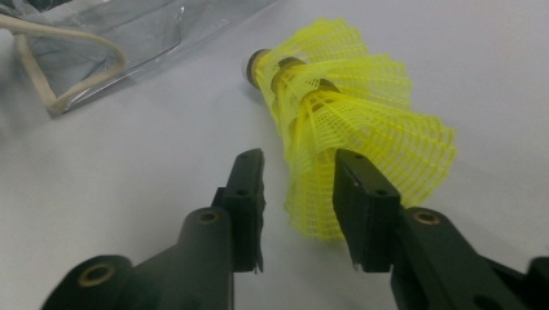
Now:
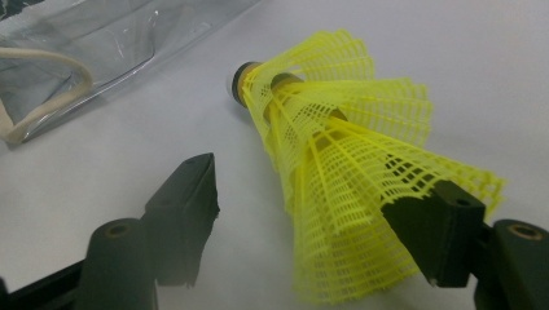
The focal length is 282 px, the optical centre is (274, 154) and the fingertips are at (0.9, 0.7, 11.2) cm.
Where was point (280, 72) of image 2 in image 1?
[287, 57]
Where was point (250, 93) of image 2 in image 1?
[262, 74]
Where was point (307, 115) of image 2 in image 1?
[306, 82]
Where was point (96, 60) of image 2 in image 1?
[129, 45]
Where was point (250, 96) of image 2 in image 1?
[262, 75]
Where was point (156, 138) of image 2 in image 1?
[177, 114]
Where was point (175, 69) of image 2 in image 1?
[197, 56]
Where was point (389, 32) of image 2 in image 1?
[391, 29]
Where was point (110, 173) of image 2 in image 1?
[138, 140]
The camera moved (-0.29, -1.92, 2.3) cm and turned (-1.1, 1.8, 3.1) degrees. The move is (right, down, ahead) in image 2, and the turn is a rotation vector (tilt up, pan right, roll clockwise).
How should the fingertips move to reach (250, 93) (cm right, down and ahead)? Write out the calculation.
Match in image 1: (262, 74)
Lens distortion: small
Corrected for the turn = (262, 74) rotated by (1.1, -1.8, -3.1) degrees = (249, 69)
Parallax in y = 69 - 93 = -24 px
Pixels from centre = 69 - 154 = -85 px
Depth = (focal length · move down - pixels from centre · move ahead) / parallax = (282 · (-1.92) - (-85) · 2.3) / (-24) = (-541.44 - (-195.5)) / (-24) = -345.94 / (-24) = 14.4 cm
Right of the camera = (x - centre x) · depth / focal length = (250 - 274) · 14.4 / 282 = -1.2 cm
Down from the camera = (y - centre y) · depth / focal length = (93 - 154) · 14.4 / 282 = -3.1 cm
From the fingertips = (right, down, depth) - fingertips = (-1.2, -3.1, 14.4) - (0.9, 0.7, 11.2) = (-2.1, -3.8, 3.2) cm
Is that point where the fingertips would close? no
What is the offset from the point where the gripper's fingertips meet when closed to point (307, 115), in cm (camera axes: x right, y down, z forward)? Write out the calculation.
Match in image 1: (306, 82)
Lens distortion: small
Corrected for the turn = (306, 82) rotated by (1.1, -1.8, -3.1) degrees = (293, 75)
Parallax in y = 75 - 115 = -40 px
Pixels from centre = 75 - 154 = -79 px
Depth = (focal length · move down - pixels from centre · move ahead) / parallax = (282 · (-1.92) - (-79) · 2.3) / (-40) = (-541.44 - (-181.7)) / (-40) = -359.74 / (-40) = 9.0 cm
Right of the camera = (x - centre x) · depth / focal length = (307 - 274) · 9.0 / 282 = 1.1 cm
Down from the camera = (y - centre y) · depth / focal length = (115 - 154) · 9.0 / 282 = -1.2 cm
From the fingertips = (right, down, depth) - fingertips = (1.1, -1.2, 9.0) - (0.9, 0.7, 11.2) = (0.2, -1.9, -2.2) cm
Is that point where the fingertips would close? no
